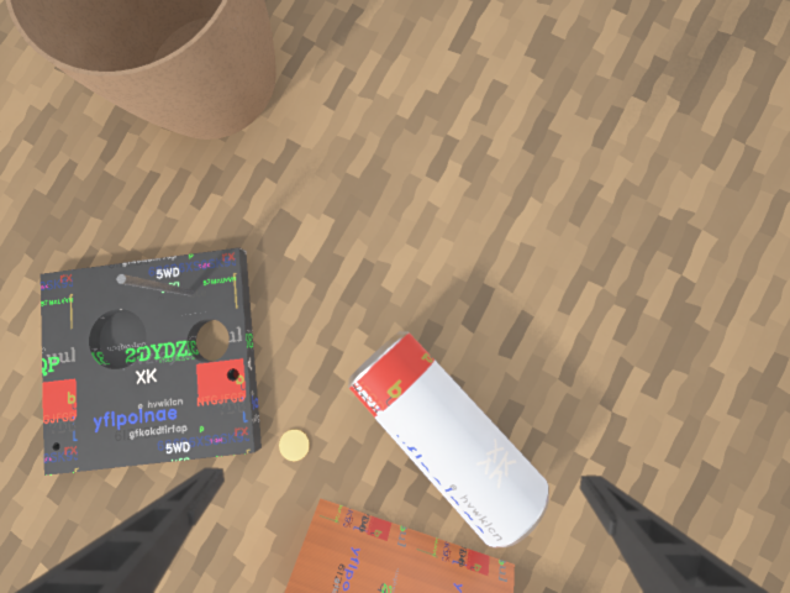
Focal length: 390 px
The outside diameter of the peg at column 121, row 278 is 0.005 meters.
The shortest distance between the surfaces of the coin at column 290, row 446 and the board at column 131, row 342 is 0.013 meters.
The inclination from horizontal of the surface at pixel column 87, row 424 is 0°.
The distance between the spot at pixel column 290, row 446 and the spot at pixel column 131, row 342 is 0.143 meters.
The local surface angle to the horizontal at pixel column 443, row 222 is 0°.
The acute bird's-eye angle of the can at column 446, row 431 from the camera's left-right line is 47°.
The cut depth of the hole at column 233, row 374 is 0.011 meters.
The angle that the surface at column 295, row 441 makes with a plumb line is 90°.
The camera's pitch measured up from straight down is 7°.
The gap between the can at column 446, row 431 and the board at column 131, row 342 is 0.074 meters.
